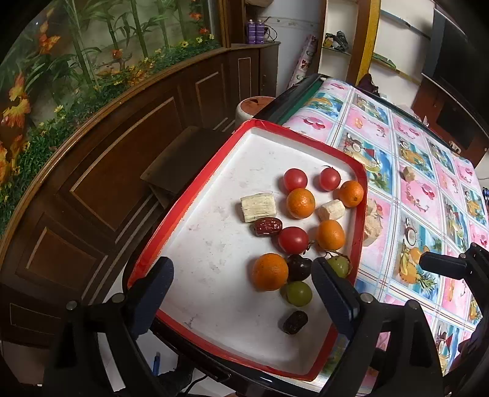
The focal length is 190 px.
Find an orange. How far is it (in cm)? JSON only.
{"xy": [270, 270], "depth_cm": 15.4}
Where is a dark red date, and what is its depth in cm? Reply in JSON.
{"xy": [265, 226], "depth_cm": 19.1}
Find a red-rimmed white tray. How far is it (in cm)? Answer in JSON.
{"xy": [213, 305], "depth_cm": 16.3}
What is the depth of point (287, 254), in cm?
19.0
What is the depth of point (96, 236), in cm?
67.7
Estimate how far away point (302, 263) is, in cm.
16.6
